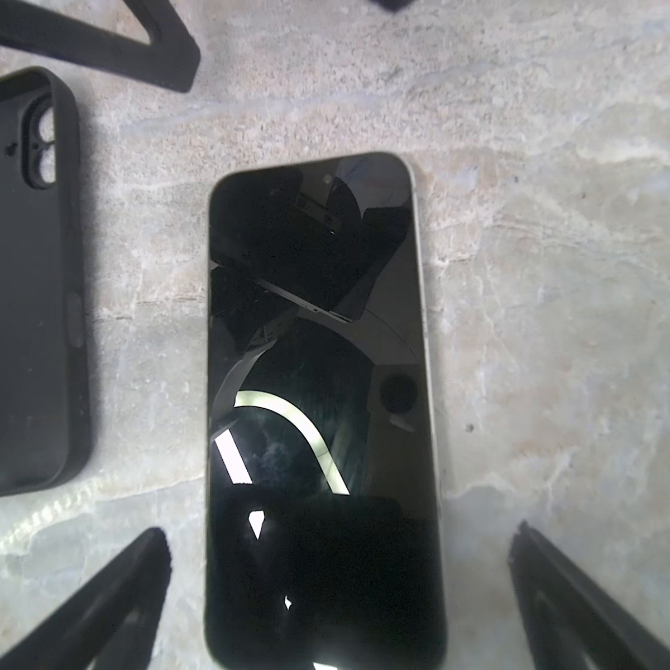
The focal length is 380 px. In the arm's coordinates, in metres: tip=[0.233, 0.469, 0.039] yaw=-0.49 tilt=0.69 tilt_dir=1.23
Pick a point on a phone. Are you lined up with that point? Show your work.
Phone: at (321, 566)
Where the gripper would land if it went straight down: (344, 529)
Offset right in the picture ~ -0.007 m
Offset up in the picture ~ -0.010 m
Picture right, in the arm's axes = (cos(yaw), sin(yaw)) = (cos(-0.49), sin(-0.49)) = (0.882, -0.471)
Picture up, in the arm's axes = (-sin(yaw), cos(yaw)) = (0.471, 0.882)
Move = offset right * picture right + offset up * picture up = -0.007 * (0.882, -0.471) + (-0.010) * (0.471, 0.882) = (-0.011, -0.006) m
New position = tip + move = (0.233, 0.469) + (-0.011, -0.006) = (0.222, 0.463) m
Length of the move = sqrt((-0.011)**2 + (-0.006)**2) = 0.013 m
Lined up (within 0.02 m)? 0.013 < 0.02, so yes
